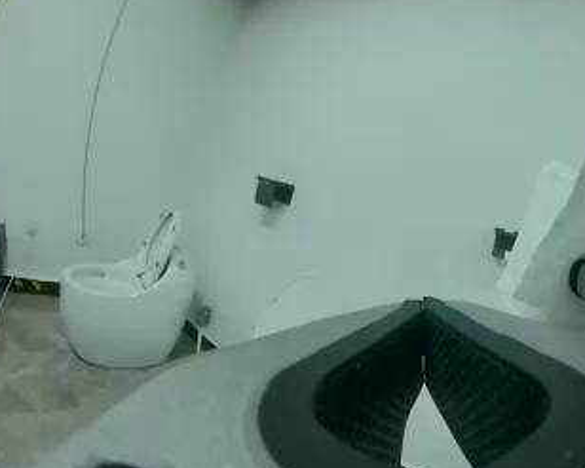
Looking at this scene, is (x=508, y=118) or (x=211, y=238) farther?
(x=211, y=238)

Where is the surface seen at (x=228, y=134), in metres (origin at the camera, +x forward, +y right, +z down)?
(1.963, -0.457, -0.650)

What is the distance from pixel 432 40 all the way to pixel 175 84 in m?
1.827

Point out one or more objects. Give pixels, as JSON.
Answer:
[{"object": "point", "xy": [424, 318]}, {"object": "roll", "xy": [582, 225]}]

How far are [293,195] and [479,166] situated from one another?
0.906 meters

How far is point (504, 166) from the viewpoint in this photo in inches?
31.41

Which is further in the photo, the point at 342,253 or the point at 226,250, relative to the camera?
the point at 226,250

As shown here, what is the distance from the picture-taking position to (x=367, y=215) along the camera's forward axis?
3.873 feet

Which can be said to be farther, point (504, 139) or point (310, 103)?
point (310, 103)

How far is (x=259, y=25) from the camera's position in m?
1.994

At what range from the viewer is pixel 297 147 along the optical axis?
4.914ft

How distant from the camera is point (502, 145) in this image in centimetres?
80.0

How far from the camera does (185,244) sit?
2143 millimetres

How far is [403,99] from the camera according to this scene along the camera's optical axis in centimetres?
109.4

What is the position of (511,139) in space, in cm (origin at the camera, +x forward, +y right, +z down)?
(77.5, 76.7, -31.2)

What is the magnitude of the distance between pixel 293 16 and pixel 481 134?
1.645 meters

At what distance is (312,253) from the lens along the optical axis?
136.6 cm

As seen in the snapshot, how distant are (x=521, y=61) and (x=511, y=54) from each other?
0.058m
